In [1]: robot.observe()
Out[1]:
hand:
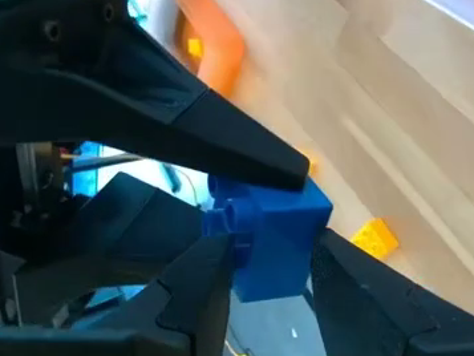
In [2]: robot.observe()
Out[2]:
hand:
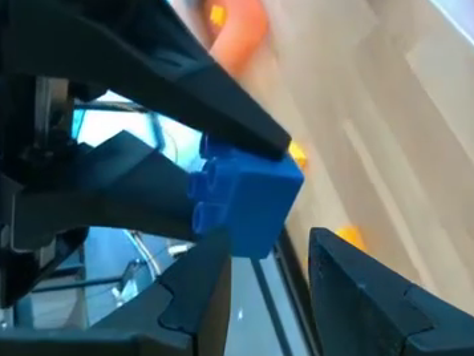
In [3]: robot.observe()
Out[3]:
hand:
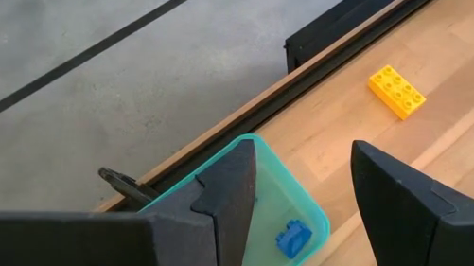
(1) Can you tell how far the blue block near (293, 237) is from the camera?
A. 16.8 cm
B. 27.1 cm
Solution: B. 27.1 cm
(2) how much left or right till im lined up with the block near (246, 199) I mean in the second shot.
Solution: Left 0.6 cm.
